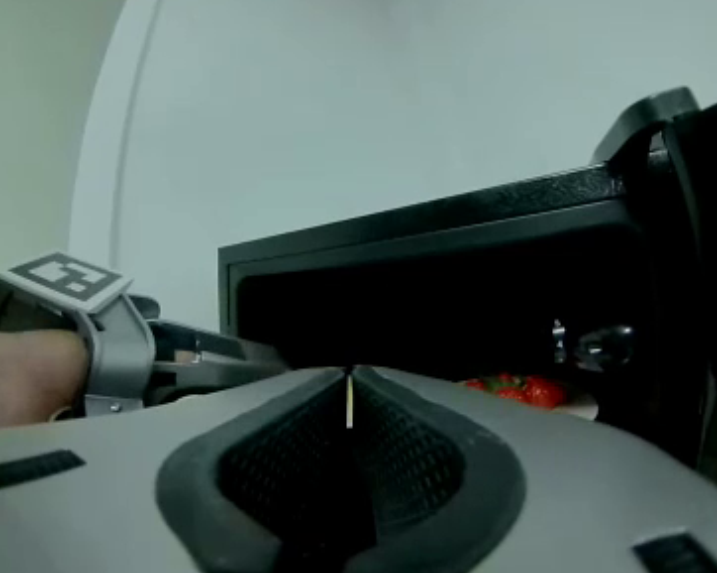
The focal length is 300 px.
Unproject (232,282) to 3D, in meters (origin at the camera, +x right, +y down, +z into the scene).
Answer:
(-0.125, -0.001, 0.288)

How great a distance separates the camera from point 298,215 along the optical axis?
2.490 feet

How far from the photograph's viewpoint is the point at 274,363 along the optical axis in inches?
8.71

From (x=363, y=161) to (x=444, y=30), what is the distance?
0.648 m

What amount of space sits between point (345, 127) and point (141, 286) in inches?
28.41

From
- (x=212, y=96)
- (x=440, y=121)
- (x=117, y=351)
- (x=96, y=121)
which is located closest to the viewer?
(x=117, y=351)

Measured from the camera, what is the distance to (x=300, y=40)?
0.778m

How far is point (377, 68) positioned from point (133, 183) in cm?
92.7

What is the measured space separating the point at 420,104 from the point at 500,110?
324mm

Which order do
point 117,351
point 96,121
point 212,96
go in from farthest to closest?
1. point 212,96
2. point 96,121
3. point 117,351

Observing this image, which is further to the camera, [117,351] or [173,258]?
[173,258]

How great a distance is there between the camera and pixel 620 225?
0.415ft

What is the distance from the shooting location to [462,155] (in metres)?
0.896

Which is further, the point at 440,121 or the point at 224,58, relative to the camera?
the point at 440,121

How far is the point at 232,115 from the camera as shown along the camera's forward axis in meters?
0.675

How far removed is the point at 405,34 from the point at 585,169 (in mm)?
1280

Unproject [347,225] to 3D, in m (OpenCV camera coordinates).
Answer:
(-0.008, -0.045, 0.217)

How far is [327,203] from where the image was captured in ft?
2.632

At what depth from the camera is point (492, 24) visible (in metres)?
0.702

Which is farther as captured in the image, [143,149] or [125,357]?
[143,149]

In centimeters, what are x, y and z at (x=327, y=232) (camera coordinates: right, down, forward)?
(-2.4, -4.1, 22.6)

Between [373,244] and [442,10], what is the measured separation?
1238 mm

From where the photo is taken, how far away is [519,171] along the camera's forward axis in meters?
0.772
